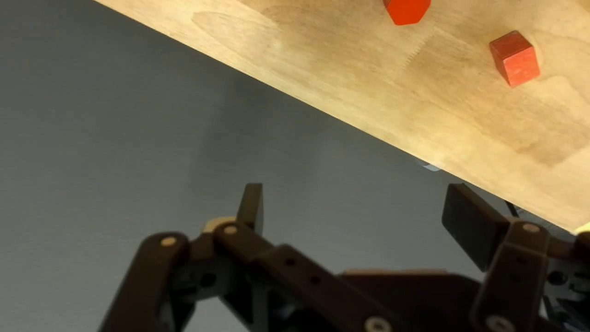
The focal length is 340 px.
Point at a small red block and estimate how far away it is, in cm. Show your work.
Pixel: (510, 47)
Edge pixels: (503, 35), (526, 81)
Span in pixels = sqrt((526 - 503)^2 + (81 - 35)^2) = 51 px
Real span: about 5.2 cm
Depth = focal length * real span / span in pixels = 340 * 5.2 / 51 = 34.7 cm
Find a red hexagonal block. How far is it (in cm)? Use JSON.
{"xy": [412, 13], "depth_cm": 31.8}
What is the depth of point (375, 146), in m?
1.006
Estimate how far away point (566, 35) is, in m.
0.342
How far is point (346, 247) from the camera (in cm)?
84.5
